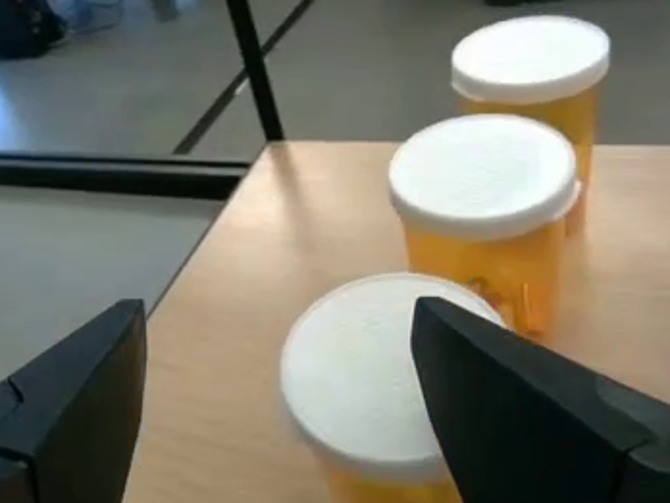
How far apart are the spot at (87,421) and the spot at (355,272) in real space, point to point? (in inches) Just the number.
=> 6.8
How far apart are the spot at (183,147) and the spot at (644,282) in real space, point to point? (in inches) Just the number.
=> 79.1
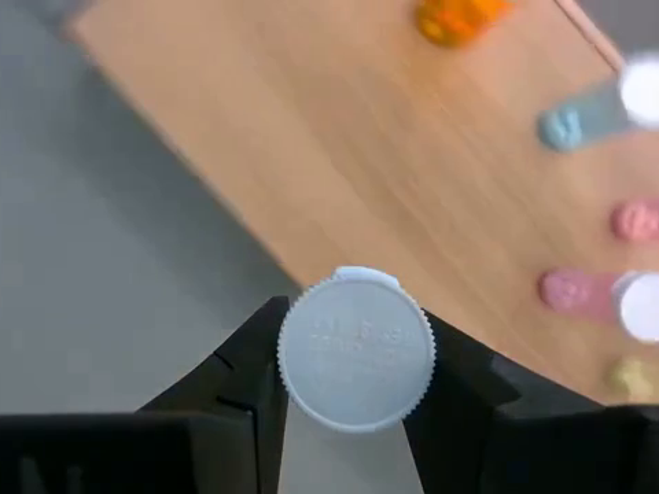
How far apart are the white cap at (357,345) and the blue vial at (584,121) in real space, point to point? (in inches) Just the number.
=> 7.5
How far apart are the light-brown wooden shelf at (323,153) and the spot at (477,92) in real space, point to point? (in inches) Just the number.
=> 3.3
